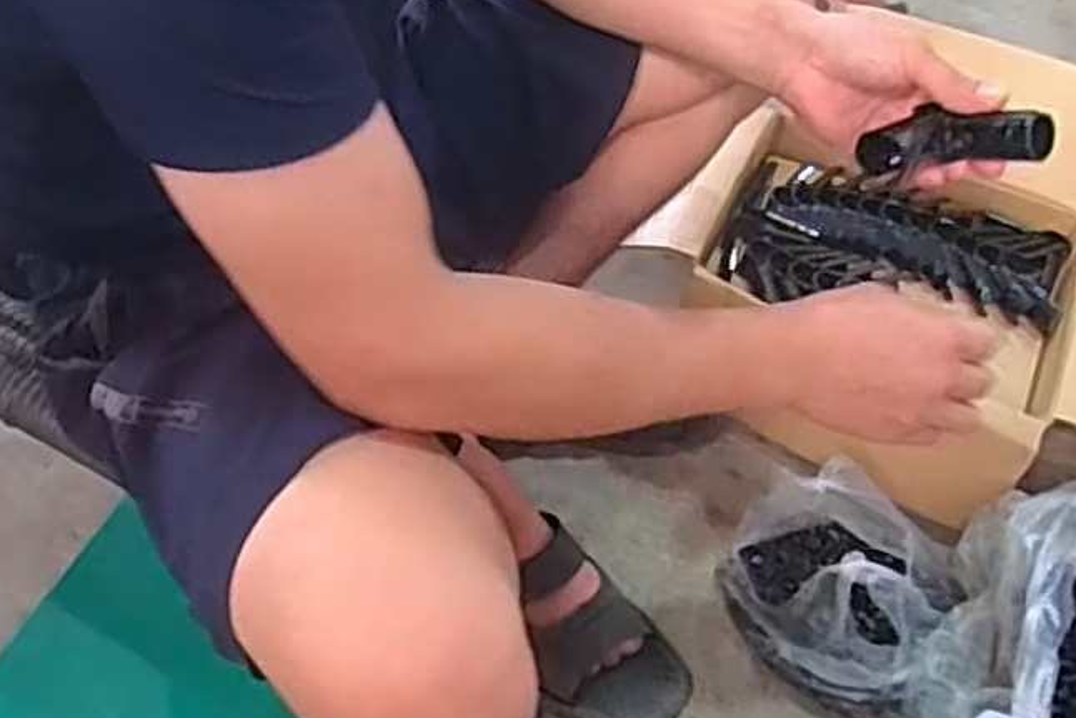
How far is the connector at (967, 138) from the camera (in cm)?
65.9
